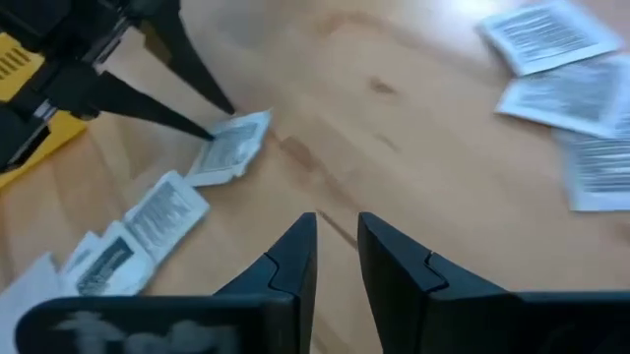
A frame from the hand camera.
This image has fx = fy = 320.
the spot at 40,31 depth	0.150 meters.
the spot at 79,236 → the spot at 76,78 length	0.112 meters.
range the spot at 394,34 to the spot at 498,141	0.106 meters.
the spot at 79,236 observed depth	0.214 meters.
nearer to lens (the spot at 450,275 / the spot at 271,232)	The spot at 450,275.
